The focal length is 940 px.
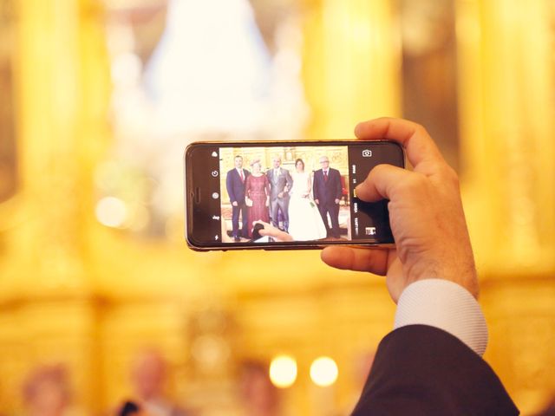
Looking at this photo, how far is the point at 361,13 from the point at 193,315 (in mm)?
2894

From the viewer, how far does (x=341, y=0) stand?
8.02 meters

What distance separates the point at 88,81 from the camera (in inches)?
324

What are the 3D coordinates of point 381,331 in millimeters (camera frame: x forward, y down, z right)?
(7504, 985, 833)

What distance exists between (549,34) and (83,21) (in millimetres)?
3958

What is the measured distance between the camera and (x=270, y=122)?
8164 mm

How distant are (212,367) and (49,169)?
2.12m

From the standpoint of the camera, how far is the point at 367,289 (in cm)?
752

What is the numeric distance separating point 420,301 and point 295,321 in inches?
265

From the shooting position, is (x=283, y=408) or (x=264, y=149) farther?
(x=283, y=408)

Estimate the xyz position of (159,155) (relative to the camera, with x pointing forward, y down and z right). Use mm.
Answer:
(8086, -451, -1010)

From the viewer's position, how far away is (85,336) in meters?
7.46

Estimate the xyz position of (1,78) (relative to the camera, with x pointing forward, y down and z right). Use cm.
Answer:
(798, -110, -234)

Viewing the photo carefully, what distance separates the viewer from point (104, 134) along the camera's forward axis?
813 cm

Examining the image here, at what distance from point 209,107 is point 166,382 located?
2368mm

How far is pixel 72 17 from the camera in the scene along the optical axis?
26.5ft

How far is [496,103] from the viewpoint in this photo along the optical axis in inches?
304

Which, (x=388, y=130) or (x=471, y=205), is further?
(x=471, y=205)

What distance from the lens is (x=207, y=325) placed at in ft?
24.8

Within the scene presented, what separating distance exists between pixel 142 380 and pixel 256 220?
20.4 ft
